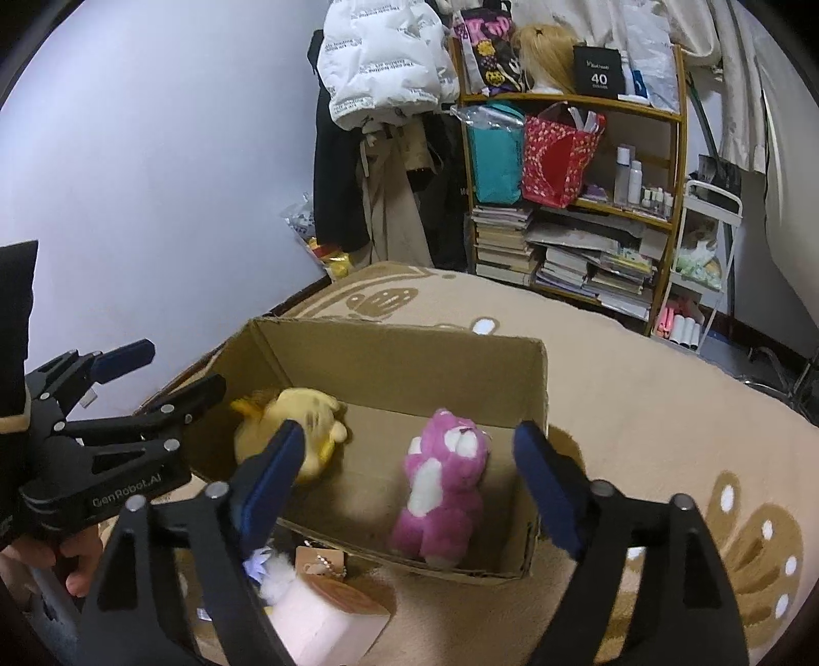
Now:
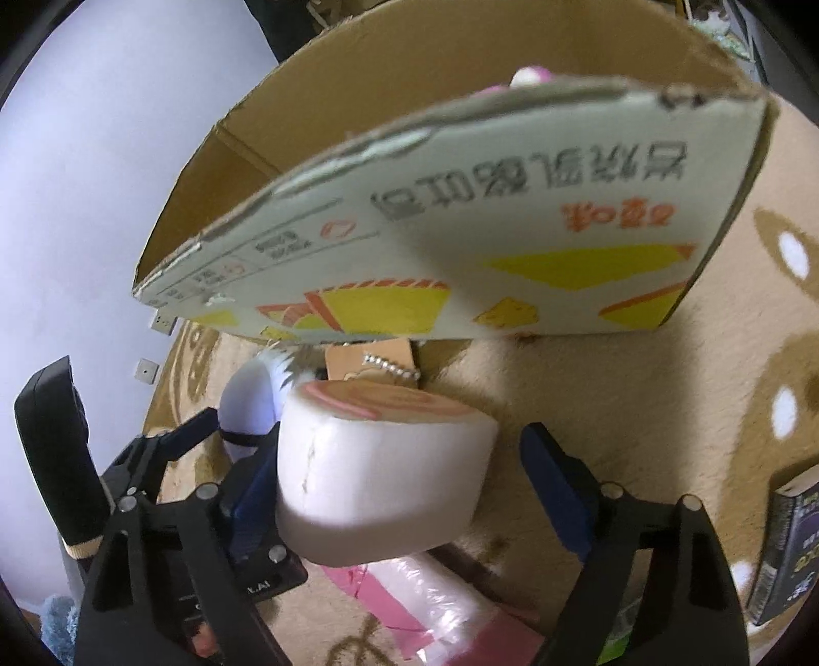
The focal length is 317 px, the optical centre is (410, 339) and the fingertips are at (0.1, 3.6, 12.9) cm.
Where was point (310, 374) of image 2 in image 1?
[285, 556]
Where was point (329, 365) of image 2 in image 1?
[298, 557]
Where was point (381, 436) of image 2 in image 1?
[350, 622]
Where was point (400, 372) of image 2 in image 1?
[338, 571]
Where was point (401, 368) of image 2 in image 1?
[339, 568]
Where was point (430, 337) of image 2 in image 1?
[355, 554]
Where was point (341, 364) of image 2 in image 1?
[304, 558]
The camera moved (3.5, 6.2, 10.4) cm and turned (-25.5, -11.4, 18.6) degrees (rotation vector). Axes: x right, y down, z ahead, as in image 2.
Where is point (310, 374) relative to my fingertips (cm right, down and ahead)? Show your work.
Same point in image 1: (285, 556)
Lens distortion: too large to triangulate
Estimated depth ≈ 12.6 cm
Right of the camera = (x − centre x) × depth ÷ focal length = (310 − 410) × 12.6 ÷ 317 = -4.0 cm
Down from the camera = (y − centre y) × depth ÷ focal length = (374 − 339) × 12.6 ÷ 317 = 1.4 cm
Offset = (right, down, depth) − fingertips = (-4.0, 1.4, 12.6) − (0.1, 3.6, 12.9) = (-4.1, -2.2, -0.3) cm
Between the fingers? no
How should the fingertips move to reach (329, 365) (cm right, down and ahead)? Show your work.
Same point in image 1: (298, 557)
Lens distortion: too large to triangulate
Estimated depth ≈ 12.6 cm
Right of the camera = (x − centre x) × depth ÷ focal length = (329 − 410) × 12.6 ÷ 317 = -3.2 cm
Down from the camera = (y − centre y) × depth ÷ focal length = (365 − 339) × 12.6 ÷ 317 = 1.0 cm
Offset = (right, down, depth) − fingertips = (-3.2, 1.0, 12.6) − (0.1, 3.6, 12.9) = (-3.3, -2.6, -0.3) cm
Between the fingers? no
